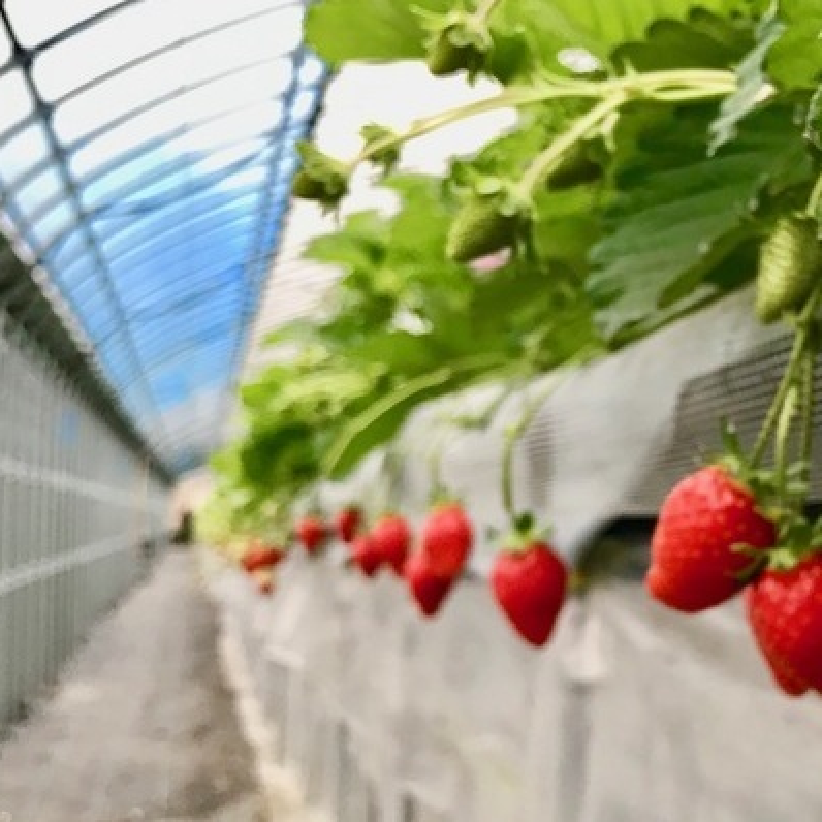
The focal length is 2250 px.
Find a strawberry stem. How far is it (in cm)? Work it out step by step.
Position in the image: (562, 89)
Edge pixels: (348, 164), (732, 73)
Size in the image = sqrt((732 - 348)^2 + (164 - 73)^2) = 395 px
True size: about 8.5 cm
Depth = focal length * true size / size in the image = 2250 * 8.5 / 395 = 48.4 cm
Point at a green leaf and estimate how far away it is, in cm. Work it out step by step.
Position in the image: (684, 211)
Edge pixels: (599, 323), (775, 112)
Size in the image = sqrt((775 - 599)^2 + (323 - 112)^2) = 275 px
True size: about 5.8 cm
Depth = focal length * true size / size in the image = 2250 * 5.8 / 275 = 47.5 cm
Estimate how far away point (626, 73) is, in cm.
49.4
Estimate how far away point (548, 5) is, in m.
0.514
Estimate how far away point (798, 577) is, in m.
0.437
